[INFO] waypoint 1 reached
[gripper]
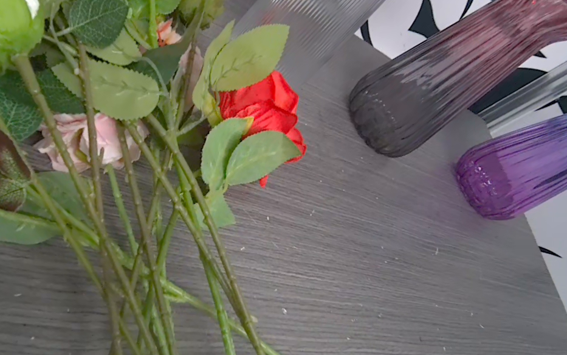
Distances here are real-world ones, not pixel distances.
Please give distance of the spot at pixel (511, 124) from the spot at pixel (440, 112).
0.510 metres
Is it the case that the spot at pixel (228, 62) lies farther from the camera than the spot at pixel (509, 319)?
Nope
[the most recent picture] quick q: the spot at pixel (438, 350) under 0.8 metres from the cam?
Yep
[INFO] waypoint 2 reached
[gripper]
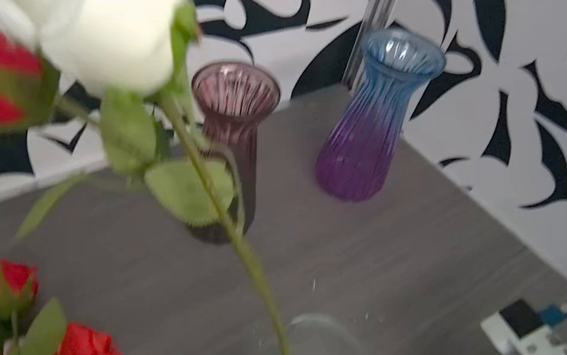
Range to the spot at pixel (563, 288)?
0.653 metres
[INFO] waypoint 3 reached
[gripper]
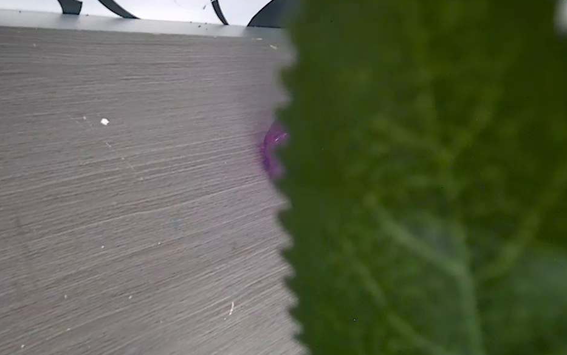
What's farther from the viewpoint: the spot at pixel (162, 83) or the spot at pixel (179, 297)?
The spot at pixel (162, 83)
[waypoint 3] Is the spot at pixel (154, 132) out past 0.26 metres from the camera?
Yep
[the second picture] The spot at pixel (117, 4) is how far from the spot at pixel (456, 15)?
0.757 metres
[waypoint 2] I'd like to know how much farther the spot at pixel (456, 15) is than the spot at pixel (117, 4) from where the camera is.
0.659 metres
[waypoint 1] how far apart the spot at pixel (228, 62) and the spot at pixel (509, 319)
0.486 metres
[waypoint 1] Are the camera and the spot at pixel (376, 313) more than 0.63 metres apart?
Nope
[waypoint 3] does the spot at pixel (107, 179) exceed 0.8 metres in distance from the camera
Nope
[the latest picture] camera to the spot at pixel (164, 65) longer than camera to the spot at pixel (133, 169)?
Yep
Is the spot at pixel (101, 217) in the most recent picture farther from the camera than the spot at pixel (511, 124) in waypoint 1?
Nope
